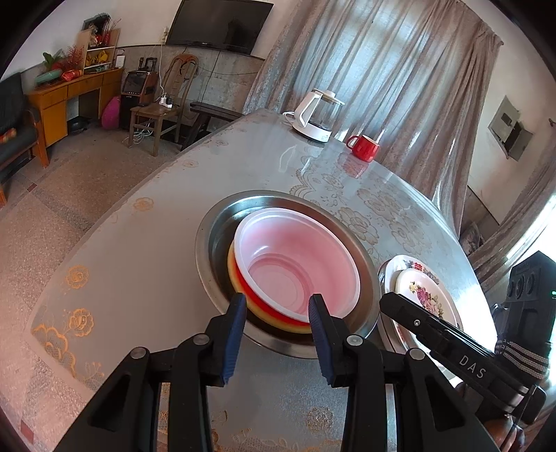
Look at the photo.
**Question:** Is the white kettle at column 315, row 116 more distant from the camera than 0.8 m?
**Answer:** no

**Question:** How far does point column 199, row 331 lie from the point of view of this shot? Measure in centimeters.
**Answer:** Looks like 15.7 cm.

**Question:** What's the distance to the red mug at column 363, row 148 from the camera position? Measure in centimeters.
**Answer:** Roughly 69.4 cm from the viewpoint.

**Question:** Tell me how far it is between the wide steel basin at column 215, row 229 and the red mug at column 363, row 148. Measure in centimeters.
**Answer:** Approximately 72.9 cm.

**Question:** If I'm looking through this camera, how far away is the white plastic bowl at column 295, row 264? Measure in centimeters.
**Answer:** Roughly 20.6 cm.

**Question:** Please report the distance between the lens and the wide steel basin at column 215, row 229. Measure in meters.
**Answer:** Around 0.169 m.

